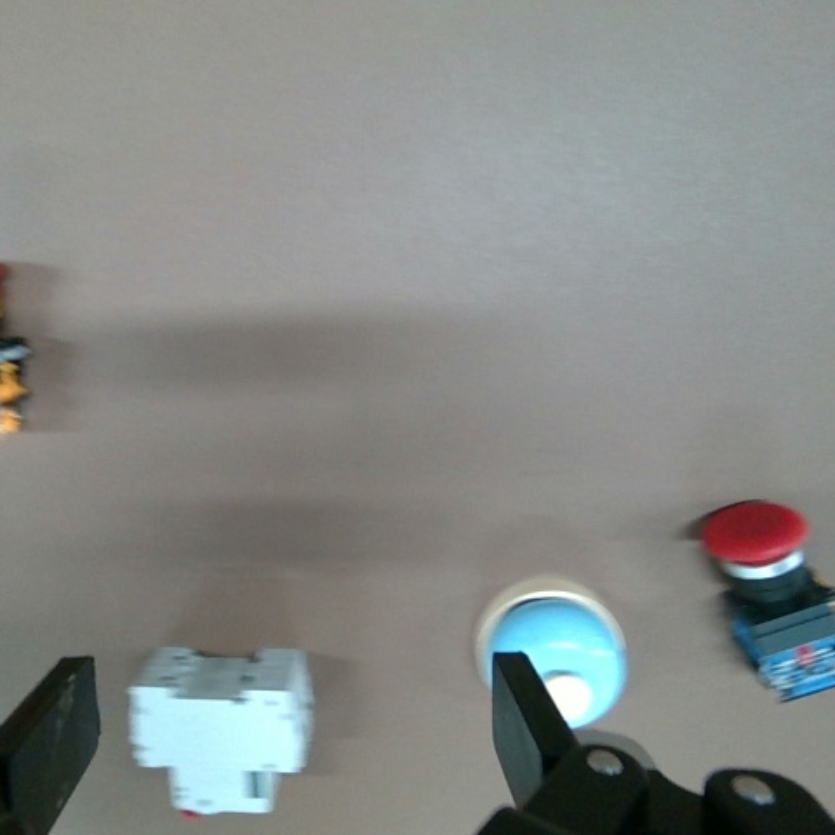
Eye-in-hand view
Which way should the white breaker be pushed to move it toward the nearest side edge of the photo, left or right? left
In the camera image, which way does the gripper travel when it goes straight from the red-capped button at <754, 531> over to the white breaker: right or left? left
A graduated filter darkens the photo progressively toward its bottom edge. Which of the red-capped button at <754, 531> or the white breaker gets darkened more? the white breaker
If you scatter-plot the objects' pixel coordinates on matplotlib's default y-up axes without inverting them, which of the white breaker or the red-capped button at <754, 531> is plotted lower? the red-capped button
